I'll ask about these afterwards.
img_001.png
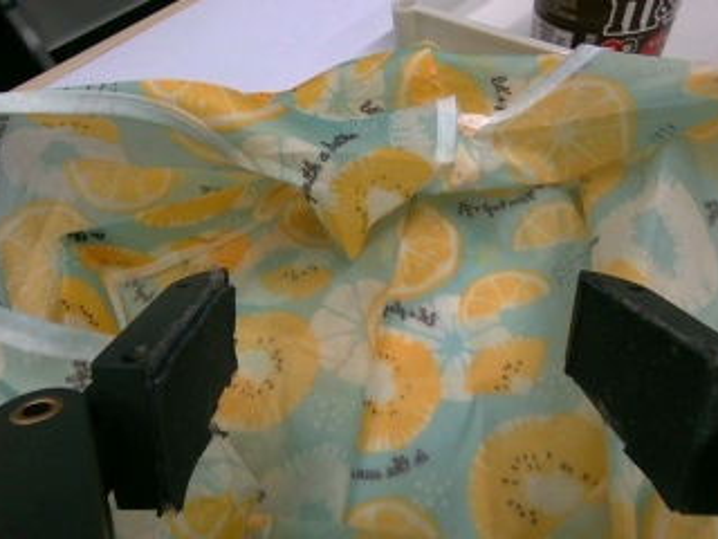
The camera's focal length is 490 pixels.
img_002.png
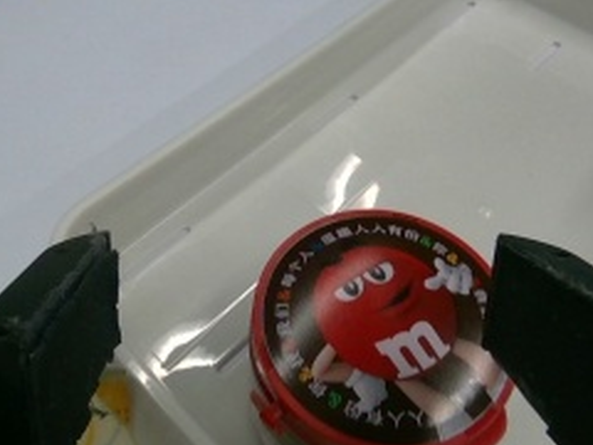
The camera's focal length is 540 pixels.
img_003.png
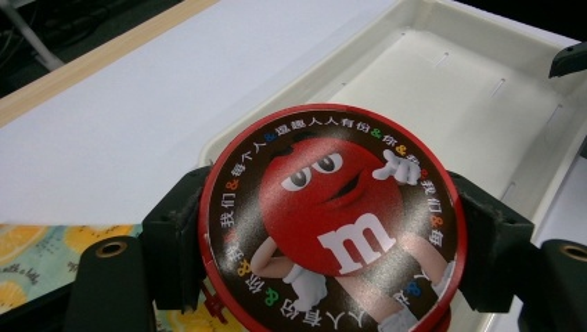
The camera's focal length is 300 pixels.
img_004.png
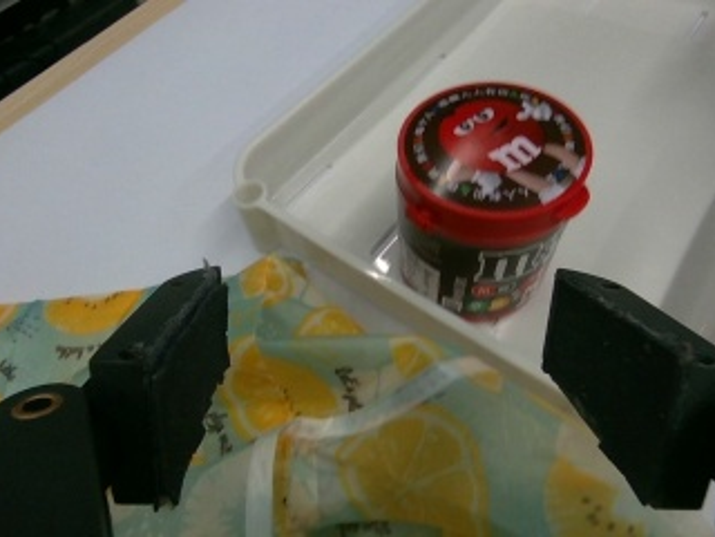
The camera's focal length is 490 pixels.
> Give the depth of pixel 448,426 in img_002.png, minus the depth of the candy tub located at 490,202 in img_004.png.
-3.4 centimetres
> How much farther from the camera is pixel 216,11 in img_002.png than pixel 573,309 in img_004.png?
23.9 centimetres
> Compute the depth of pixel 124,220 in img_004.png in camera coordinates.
~26.7 centimetres
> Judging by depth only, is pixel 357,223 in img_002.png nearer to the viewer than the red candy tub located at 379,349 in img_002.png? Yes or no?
No
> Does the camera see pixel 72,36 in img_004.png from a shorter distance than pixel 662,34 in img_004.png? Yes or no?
No
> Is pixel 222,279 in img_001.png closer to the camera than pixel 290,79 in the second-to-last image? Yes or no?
Yes
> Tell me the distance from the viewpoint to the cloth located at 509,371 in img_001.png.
~16.3 centimetres
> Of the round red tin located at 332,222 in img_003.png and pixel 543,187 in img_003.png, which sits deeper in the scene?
Pixel 543,187 in img_003.png
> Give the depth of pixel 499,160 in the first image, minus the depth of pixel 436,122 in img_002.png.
-8.9 centimetres
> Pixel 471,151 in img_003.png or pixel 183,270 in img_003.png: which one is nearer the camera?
Pixel 183,270 in img_003.png
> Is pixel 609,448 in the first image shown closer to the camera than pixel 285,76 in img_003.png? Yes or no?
Yes
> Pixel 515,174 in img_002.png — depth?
~26.3 centimetres
